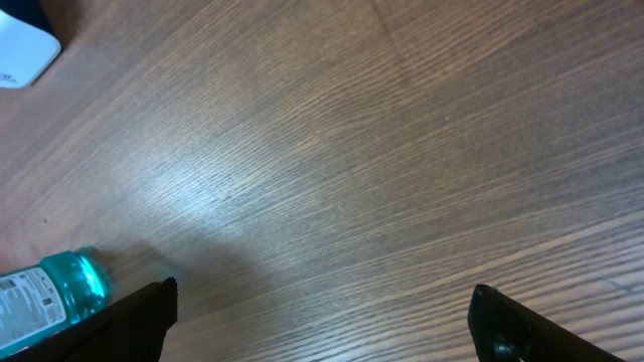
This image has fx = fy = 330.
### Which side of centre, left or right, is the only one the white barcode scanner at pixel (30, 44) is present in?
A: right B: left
B

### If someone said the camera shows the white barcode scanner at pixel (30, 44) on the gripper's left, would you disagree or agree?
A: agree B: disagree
A

